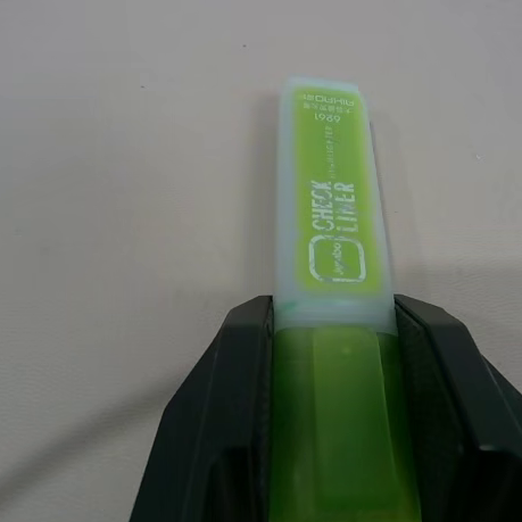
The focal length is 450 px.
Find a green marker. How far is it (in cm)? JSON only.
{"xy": [342, 474], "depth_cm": 7.3}
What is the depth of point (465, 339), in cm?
7.3
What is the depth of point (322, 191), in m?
0.11
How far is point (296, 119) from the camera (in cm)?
12.3
